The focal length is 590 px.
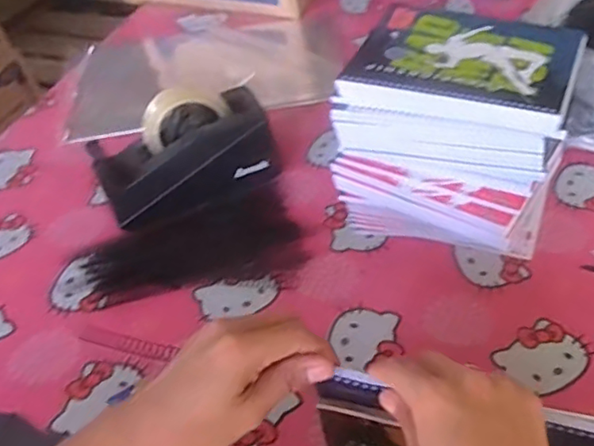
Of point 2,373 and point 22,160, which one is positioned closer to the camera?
point 2,373

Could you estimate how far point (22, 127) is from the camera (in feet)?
3.07

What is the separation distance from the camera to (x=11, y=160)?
2.883 feet

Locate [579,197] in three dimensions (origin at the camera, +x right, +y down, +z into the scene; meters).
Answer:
(0.335, -0.031, 0.650)

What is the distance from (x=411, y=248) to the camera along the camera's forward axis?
2.125ft

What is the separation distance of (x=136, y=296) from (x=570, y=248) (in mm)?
477

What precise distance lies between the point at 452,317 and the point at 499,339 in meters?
0.05

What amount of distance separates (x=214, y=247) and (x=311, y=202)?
0.13 metres

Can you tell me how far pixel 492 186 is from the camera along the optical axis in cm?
53.8

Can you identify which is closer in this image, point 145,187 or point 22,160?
point 145,187

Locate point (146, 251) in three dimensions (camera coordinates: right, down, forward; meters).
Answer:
(-0.165, 0.035, 0.708)

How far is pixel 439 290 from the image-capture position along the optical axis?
60.1cm

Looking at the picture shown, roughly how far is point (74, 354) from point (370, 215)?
33.7 centimetres

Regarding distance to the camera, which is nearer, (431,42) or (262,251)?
(431,42)

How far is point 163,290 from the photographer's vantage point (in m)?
0.67

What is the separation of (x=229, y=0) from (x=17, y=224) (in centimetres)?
53.8

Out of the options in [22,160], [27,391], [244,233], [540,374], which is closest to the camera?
[540,374]

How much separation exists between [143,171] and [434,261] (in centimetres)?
34.4

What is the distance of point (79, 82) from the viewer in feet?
3.30

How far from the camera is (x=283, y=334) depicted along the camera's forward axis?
1.209ft

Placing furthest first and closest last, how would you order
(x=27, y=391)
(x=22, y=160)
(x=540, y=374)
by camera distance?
(x=22, y=160) > (x=27, y=391) > (x=540, y=374)

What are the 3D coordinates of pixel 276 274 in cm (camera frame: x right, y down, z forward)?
(-1.8, 5.7, 65.4)

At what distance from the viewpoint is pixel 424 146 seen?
0.56 meters
